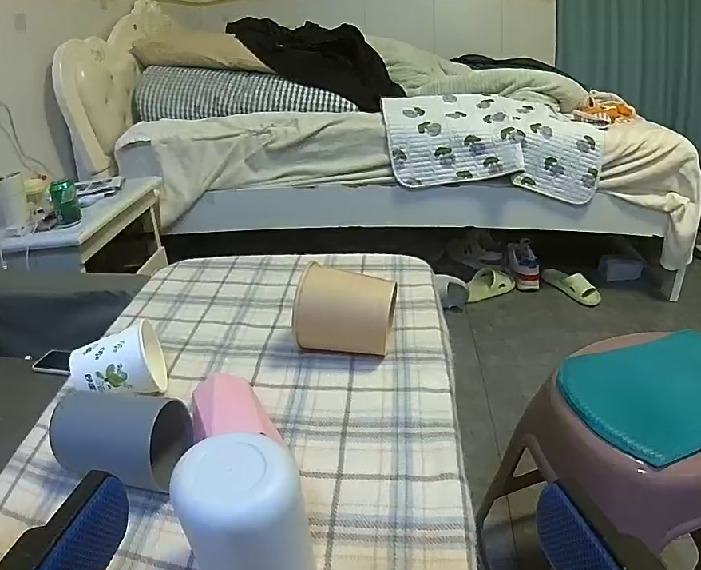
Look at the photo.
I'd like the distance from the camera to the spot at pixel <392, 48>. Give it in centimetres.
204.1 centimetres from the camera.

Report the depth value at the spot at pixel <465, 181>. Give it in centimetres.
The depth is 139.0 centimetres.

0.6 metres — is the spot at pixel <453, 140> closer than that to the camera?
no

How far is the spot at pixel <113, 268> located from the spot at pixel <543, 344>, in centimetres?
That's roughly 122.2 centimetres.

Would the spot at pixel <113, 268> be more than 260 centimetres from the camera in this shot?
no

